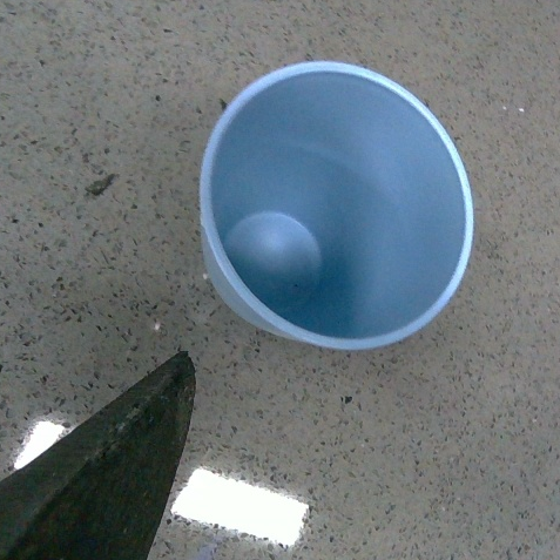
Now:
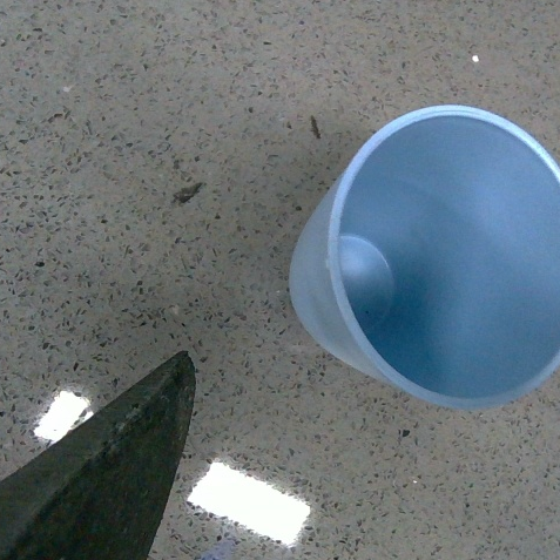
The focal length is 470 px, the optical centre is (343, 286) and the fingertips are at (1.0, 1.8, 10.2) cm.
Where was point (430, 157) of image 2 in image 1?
[309, 118]
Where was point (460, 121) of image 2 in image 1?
[328, 77]
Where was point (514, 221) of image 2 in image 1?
[405, 173]
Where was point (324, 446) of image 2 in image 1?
[267, 421]
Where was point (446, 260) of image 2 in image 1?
[357, 221]
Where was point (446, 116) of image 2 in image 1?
[312, 73]
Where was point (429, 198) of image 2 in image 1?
[328, 162]
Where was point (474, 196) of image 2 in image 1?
[367, 153]
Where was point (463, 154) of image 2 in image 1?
[341, 111]
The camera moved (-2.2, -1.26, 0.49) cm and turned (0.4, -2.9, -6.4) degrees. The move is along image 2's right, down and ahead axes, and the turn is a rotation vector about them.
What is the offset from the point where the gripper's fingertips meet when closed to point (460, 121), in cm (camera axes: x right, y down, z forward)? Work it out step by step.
Same point in image 1: (328, 77)
Lens distortion: small
With the camera's turn undone = (328, 77) rotated by (-0.4, 2.9, 6.4) degrees = (375, 82)
Shift in x = 375 - 460 = -85 px
Pixels from centre = 375 - 343 = 32 px
Depth = (focal length * move right - pixels from centre * move ahead) / shift = (470 * (-2.2) - 32 * 0.49) / (-85) = (-1034 - 15.68) / (-85) = -1049.68 / (-85) = 12.3 cm
Right of the camera = (x - centre x) * depth / focal length = (460 - 343) * 12.3 / 470 = 3.1 cm
Down from the camera = (y - centre y) * depth / focal length = (121 - 286) * 12.3 / 470 = -4.3 cm
Offset = (right, down, depth) - fingertips = (3.1, -4.3, 12.3) - (1.0, 1.8, 10.2) = (2.1, -6.1, 2.1) cm
Between the fingers? no
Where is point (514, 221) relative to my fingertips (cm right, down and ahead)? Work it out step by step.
Same point in image 1: (405, 173)
Lens distortion: small
With the camera's turn undone = (405, 173) rotated by (-0.4, 2.9, 6.4) degrees = (441, 184)
Shift in x = 441 - 514 = -73 px
Pixels from centre = 441 - 343 = 98 px
Depth = (focal length * move right - pixels from centre * move ahead) / shift = (470 * (-2.2) - 98 * 0.49) / (-73) = (-1034 - 48.02) / (-73) = -1082.02 / (-73) = 14.8 cm
Right of the camera = (x - centre x) * depth / focal length = (514 - 343) * 14.8 / 470 = 5.4 cm
Down from the camera = (y - centre y) * depth / focal length = (221 - 286) * 14.8 / 470 = -2.0 cm
Offset = (right, down, depth) - fingertips = (5.4, -2.0, 14.8) - (1.0, 1.8, 10.2) = (4.4, -3.8, 4.6) cm
Between the fingers? no
